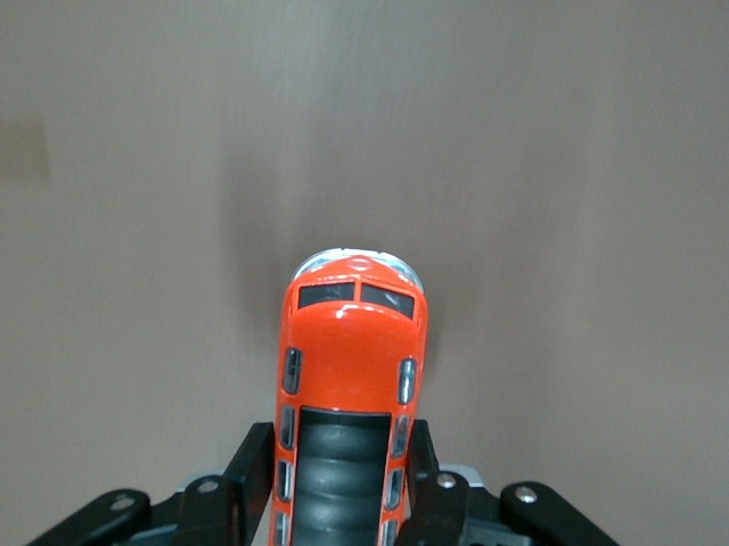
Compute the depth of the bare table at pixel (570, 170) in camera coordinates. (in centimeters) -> Roughly 16.8 centimeters.
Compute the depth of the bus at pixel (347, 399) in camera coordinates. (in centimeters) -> Roughly 13.4 centimeters.
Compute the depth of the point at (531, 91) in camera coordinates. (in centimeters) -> Roughly 16.4 centimeters.
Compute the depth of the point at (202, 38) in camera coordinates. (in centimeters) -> Roughly 15.8 centimeters.
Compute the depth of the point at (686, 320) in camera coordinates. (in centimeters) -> Roughly 17.9 centimeters.
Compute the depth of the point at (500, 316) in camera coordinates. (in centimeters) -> Roughly 17.7 centimeters.
